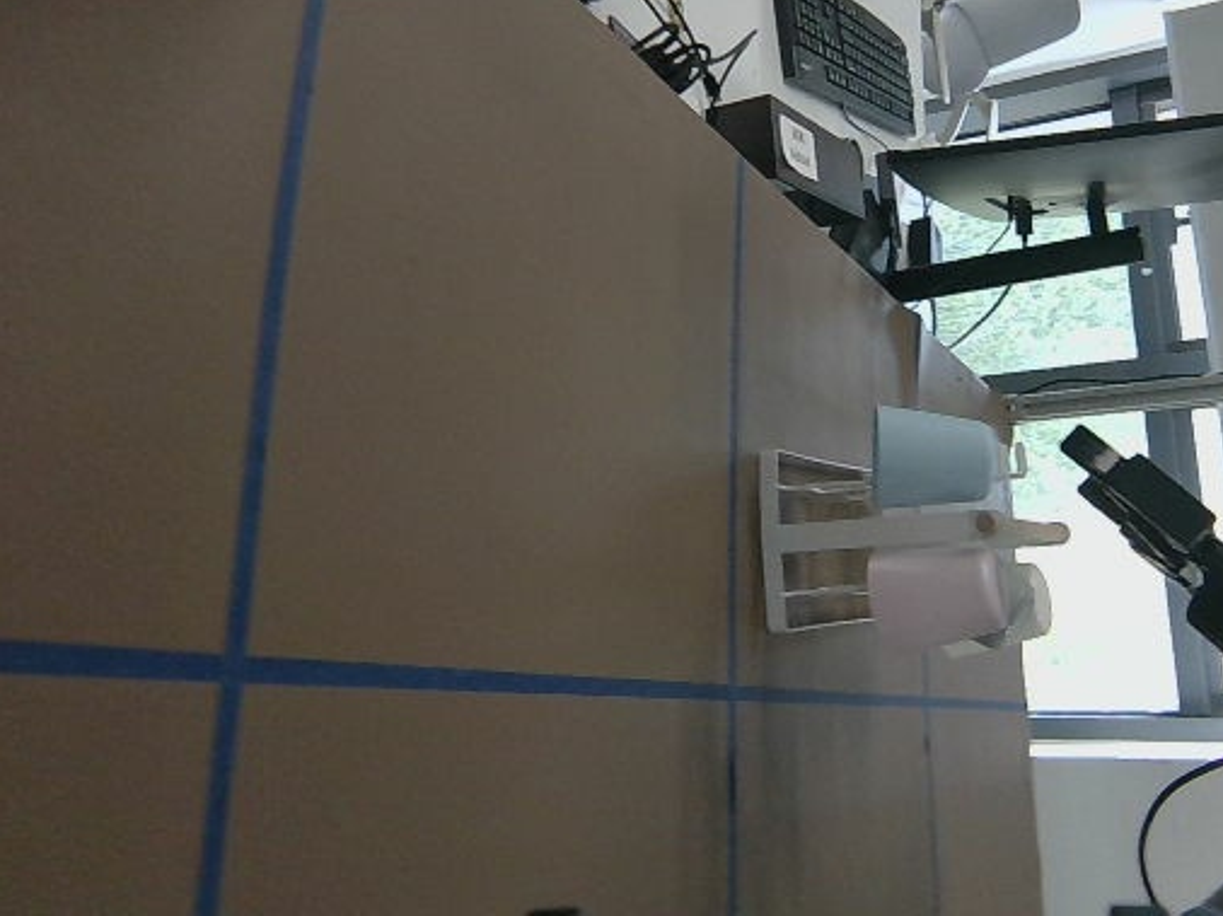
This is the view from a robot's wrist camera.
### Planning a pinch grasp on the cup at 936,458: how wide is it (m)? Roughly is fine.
~0.09 m

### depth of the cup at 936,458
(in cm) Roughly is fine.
~80 cm

